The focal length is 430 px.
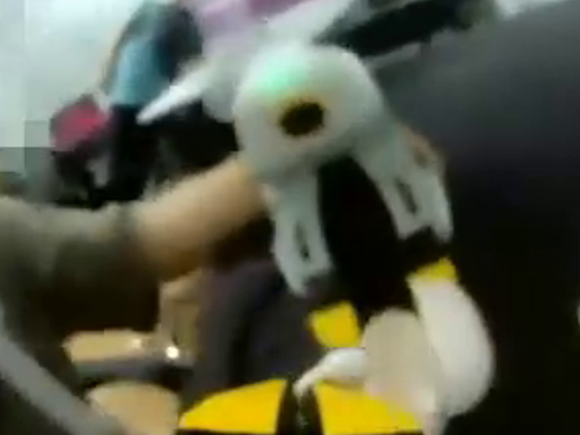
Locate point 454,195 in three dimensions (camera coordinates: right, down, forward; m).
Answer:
(0.114, -0.015, 0.285)

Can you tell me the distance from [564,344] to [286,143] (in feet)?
0.53

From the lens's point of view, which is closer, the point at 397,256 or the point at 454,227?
the point at 397,256

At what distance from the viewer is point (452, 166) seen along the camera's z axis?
0.32 metres

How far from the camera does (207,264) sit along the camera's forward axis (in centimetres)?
38.7

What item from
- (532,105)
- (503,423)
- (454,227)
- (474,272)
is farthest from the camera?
(532,105)

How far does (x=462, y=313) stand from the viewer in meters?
0.15

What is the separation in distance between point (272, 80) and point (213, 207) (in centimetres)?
20.0

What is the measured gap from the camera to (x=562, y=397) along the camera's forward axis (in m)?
0.14

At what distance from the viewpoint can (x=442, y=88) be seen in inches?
18.03

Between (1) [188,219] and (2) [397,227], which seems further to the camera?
(1) [188,219]

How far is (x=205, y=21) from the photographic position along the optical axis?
843 millimetres

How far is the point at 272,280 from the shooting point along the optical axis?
0.31 m

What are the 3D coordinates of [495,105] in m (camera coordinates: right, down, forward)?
(0.193, -0.104, 0.364)

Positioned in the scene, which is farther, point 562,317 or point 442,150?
point 442,150

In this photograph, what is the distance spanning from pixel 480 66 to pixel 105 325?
0.52 metres

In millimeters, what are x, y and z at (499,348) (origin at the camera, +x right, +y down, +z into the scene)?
(94, 61, 173)

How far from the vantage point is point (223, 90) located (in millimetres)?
213

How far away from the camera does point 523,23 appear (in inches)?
20.95

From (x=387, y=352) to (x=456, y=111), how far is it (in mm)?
301

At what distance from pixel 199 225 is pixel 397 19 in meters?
1.14

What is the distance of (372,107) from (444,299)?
0.10 metres

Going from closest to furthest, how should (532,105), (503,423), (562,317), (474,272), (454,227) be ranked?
(503,423), (562,317), (474,272), (454,227), (532,105)
